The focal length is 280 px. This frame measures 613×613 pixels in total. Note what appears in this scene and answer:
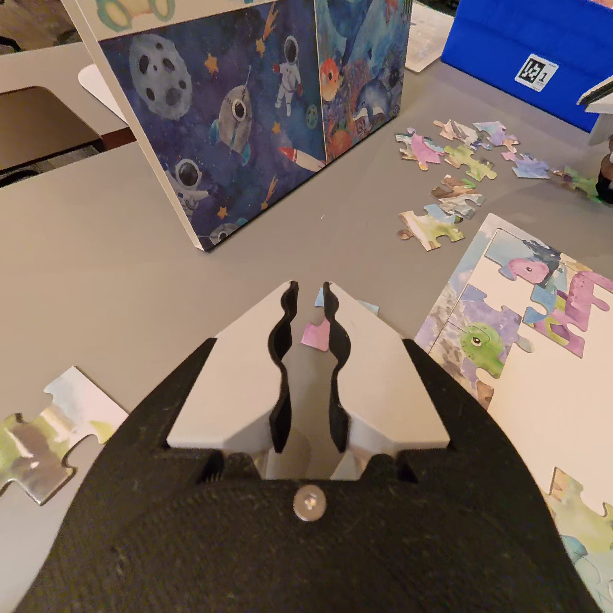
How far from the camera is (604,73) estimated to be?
0.344 meters

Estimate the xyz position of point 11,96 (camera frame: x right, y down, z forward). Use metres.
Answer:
(-0.264, -0.187, 0.262)

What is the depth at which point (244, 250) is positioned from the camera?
0.693ft

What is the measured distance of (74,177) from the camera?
22.4 cm

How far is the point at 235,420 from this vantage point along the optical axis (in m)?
0.068

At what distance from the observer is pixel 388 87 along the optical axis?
0.298 m

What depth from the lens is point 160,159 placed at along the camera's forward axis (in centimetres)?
15.5

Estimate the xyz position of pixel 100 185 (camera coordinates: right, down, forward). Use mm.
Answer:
(-160, -93, 224)

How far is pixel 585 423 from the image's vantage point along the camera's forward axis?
175mm

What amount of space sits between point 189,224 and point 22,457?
5.80 inches

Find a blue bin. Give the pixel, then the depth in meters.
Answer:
(520,30), 0.365 meters

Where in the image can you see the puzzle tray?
(563, 384)

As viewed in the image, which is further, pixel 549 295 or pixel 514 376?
pixel 549 295

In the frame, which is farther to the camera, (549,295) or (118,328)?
(549,295)

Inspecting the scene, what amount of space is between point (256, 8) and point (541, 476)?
318mm

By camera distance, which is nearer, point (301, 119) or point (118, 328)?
point (118, 328)

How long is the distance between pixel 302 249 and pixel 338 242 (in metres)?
0.032

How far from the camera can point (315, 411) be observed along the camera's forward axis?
0.526 ft

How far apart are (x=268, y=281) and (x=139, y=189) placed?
5.20 inches

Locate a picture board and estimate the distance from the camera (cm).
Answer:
(252, 109), 18.8 cm
